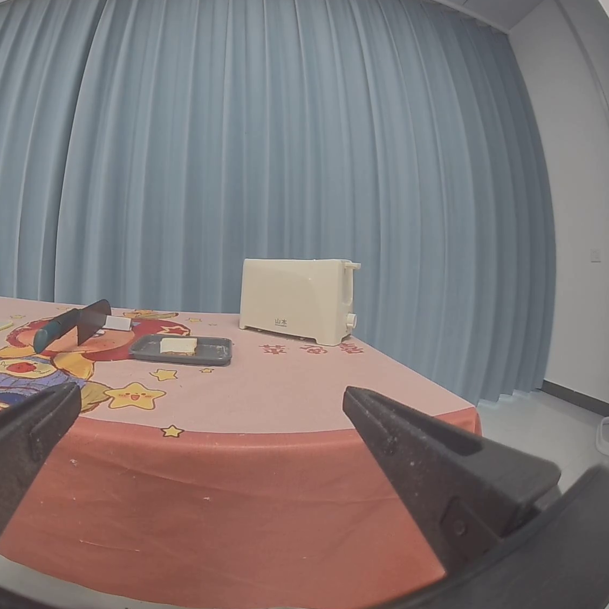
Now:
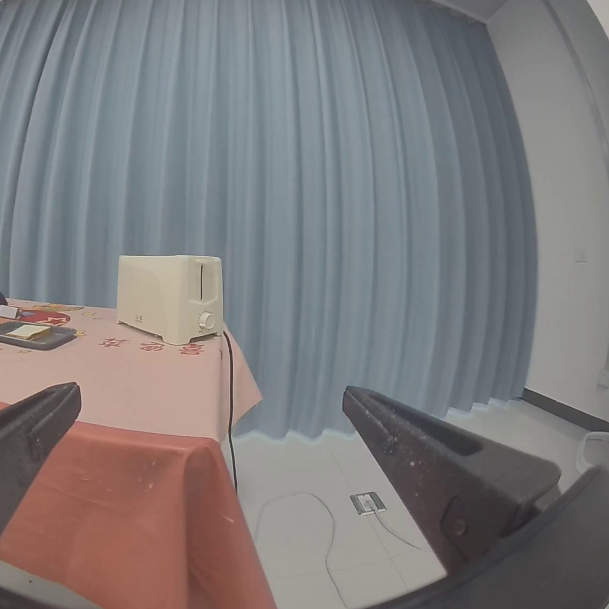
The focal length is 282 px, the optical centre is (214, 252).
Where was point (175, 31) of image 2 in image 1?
[224, 31]
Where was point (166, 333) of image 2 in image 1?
[320, 335]
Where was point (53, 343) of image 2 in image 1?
[225, 357]
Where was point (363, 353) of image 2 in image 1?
[409, 348]
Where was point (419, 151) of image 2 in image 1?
[457, 157]
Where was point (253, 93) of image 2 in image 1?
[307, 97]
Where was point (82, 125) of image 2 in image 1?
[132, 122]
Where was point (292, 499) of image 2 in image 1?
hidden
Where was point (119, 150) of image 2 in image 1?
[175, 149]
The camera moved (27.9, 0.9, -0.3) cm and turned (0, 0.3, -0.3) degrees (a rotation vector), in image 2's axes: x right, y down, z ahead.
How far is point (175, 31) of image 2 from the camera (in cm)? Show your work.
Same point in image 1: (224, 31)
Lens distortion: too large to triangulate
Depth by eye ≈ 133.2 cm
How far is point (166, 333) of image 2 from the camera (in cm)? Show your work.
Same point in image 1: (320, 335)
Lens distortion: too large to triangulate
Depth by eye ≈ 49.4 cm
